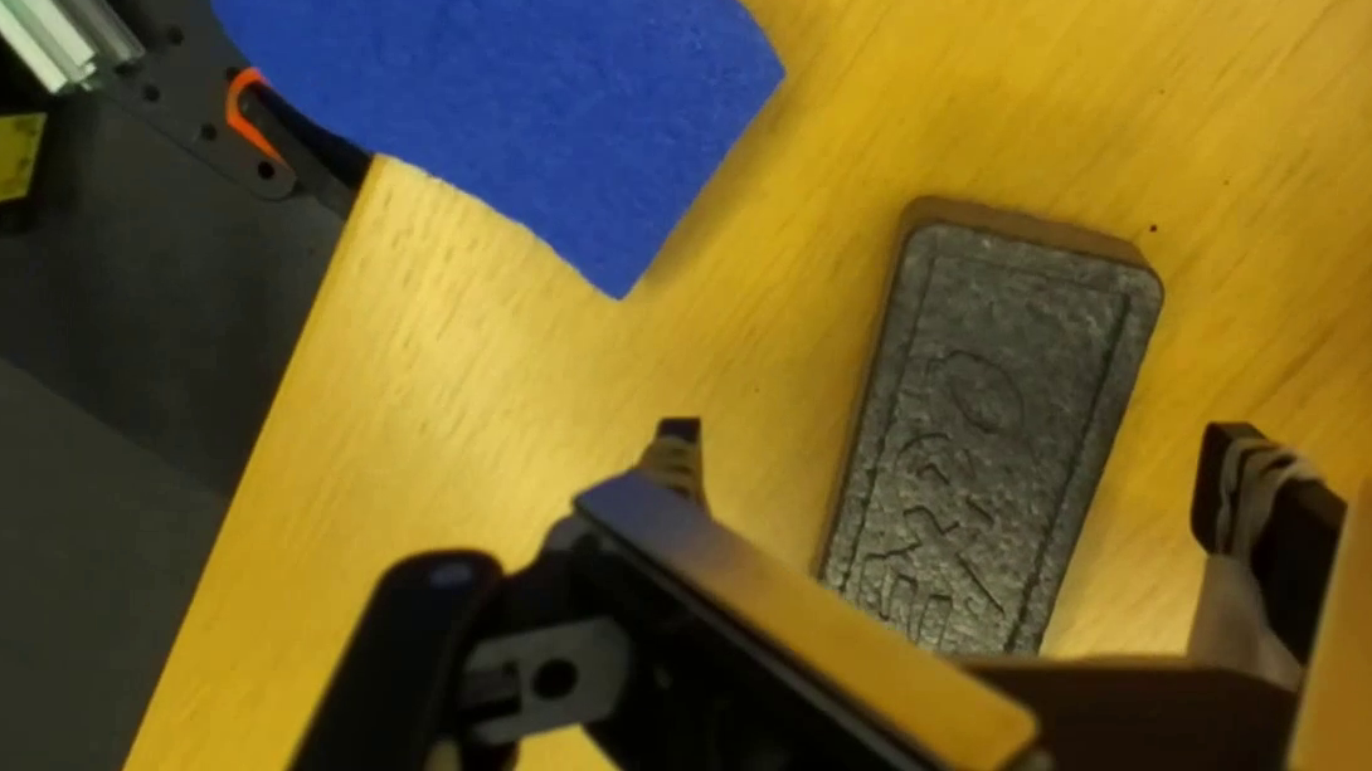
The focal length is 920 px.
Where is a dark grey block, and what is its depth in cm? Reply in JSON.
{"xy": [976, 430], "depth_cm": 18.7}
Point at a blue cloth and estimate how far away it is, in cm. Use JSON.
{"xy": [499, 40], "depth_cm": 17.9}
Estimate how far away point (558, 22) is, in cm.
17.6
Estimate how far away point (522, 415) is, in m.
0.233
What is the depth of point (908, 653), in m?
0.087
